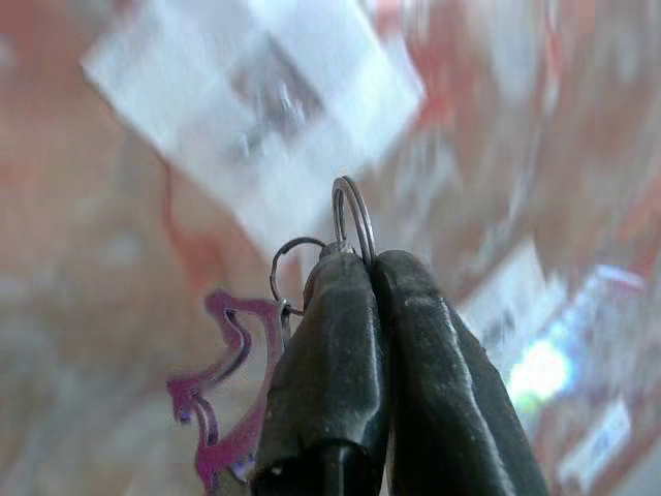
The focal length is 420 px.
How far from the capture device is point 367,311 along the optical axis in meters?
0.068

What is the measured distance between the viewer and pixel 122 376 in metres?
0.181

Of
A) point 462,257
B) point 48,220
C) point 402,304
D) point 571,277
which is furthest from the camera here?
point 571,277

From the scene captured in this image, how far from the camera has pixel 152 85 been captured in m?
0.140

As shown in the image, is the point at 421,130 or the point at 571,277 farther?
the point at 571,277

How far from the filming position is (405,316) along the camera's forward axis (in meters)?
0.067

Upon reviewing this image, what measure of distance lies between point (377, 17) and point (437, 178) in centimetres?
8.4

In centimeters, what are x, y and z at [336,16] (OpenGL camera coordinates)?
(0.3, 8.8, -15.8)

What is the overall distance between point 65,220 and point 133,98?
0.049 meters

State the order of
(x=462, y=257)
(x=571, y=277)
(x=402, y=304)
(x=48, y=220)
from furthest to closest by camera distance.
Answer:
(x=571, y=277), (x=462, y=257), (x=48, y=220), (x=402, y=304)

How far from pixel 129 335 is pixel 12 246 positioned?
56mm

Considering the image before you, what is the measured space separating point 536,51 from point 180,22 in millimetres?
174

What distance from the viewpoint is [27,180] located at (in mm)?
134

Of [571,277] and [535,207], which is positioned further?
[571,277]

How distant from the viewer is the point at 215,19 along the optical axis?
140 millimetres

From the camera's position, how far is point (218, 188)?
0.543 feet

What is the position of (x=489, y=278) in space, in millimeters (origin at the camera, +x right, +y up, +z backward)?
(104, -22, -268)

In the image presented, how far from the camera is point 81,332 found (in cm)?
16.4

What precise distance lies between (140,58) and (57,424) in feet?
0.504

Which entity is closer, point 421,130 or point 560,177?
point 421,130

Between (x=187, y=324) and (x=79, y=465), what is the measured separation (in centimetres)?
8.3

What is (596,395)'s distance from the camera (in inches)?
16.63

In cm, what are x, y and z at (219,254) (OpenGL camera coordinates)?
(-4.7, -0.4, -17.8)
